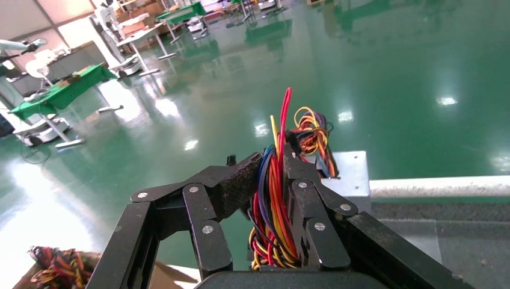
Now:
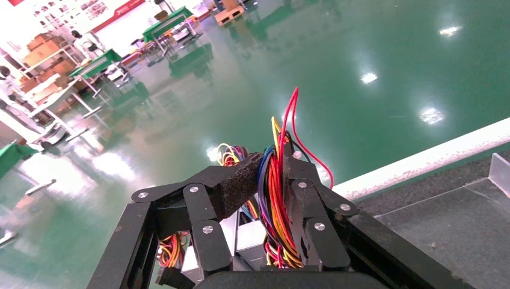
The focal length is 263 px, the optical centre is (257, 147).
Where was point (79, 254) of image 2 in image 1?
[127, 175]
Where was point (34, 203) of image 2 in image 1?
[102, 120]
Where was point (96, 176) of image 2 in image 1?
[154, 114]
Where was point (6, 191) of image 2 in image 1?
[83, 104]
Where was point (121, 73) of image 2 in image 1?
[201, 27]
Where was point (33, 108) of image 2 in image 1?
[121, 39]
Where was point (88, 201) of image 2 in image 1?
[144, 133]
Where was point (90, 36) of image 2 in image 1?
out of view
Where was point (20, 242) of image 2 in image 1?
[85, 149]
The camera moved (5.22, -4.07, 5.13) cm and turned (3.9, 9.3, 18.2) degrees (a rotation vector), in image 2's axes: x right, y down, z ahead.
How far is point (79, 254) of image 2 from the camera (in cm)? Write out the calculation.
Same point in image 1: (127, 175)
Lens distortion: small
With the camera's turn undone = (127, 175) rotated by (-3.9, -9.3, -18.2) degrees = (88, 248)
Disparity in x = 88 − 79 = 9 px, too small to triangulate
Estimated depth ≈ 212.6 cm
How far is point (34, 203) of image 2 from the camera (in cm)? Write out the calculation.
Same point in image 1: (102, 120)
Lens distortion: small
With the camera's turn undone = (102, 120) rotated by (-3.9, -9.3, -18.2) degrees = (40, 199)
Disparity in x = 40 − 34 = 6 px, too small to triangulate
Estimated depth ≈ 336.2 cm
